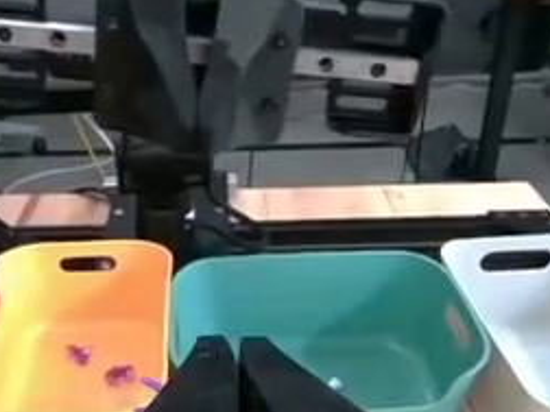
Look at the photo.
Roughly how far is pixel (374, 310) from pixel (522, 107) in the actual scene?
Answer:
304.1 centimetres
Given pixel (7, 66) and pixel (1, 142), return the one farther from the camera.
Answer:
pixel (1, 142)
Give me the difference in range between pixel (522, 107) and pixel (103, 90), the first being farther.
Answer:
314.3 centimetres
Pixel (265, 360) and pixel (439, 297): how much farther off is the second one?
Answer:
44.6 centimetres
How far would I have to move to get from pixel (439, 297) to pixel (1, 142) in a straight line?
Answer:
272.5 centimetres
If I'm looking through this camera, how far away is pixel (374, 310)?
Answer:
57.5 centimetres
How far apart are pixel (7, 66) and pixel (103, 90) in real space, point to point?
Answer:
4.5 centimetres
